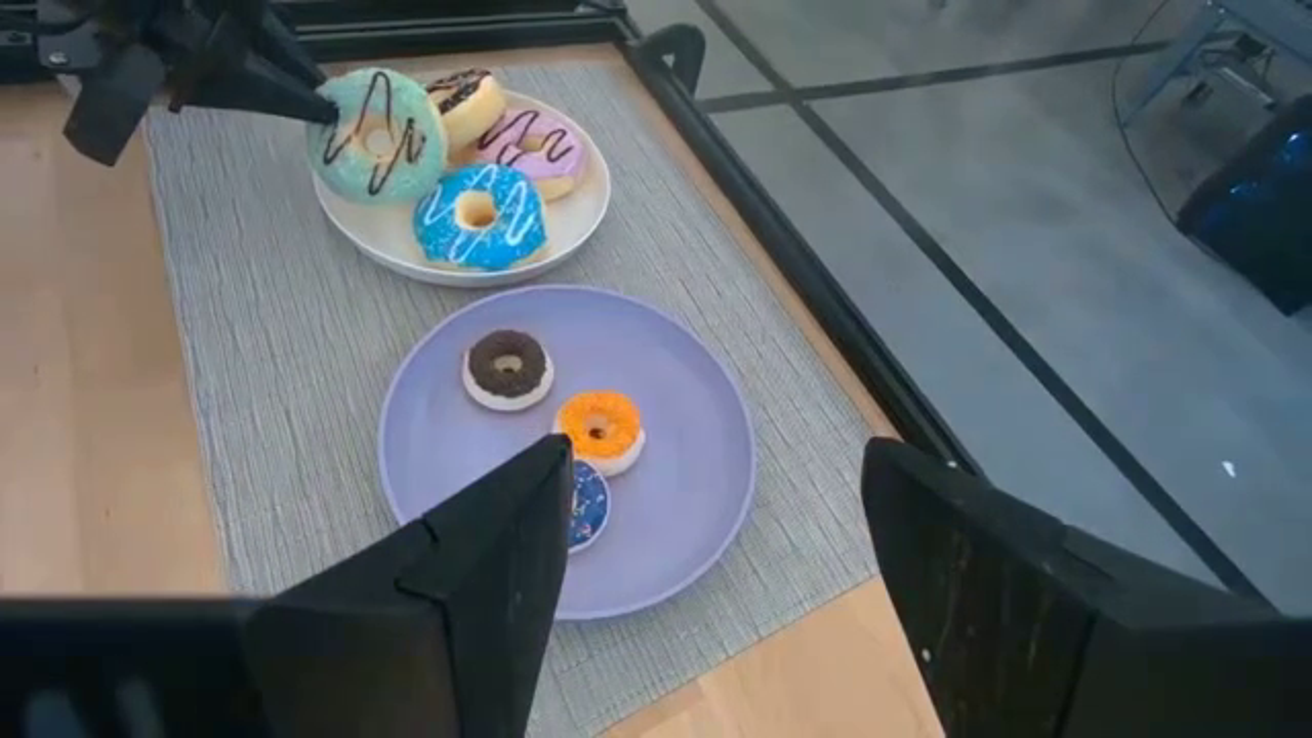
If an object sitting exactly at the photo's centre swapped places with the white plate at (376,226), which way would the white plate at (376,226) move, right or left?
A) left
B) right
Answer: B
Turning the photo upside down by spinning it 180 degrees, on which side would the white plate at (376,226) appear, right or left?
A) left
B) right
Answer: B
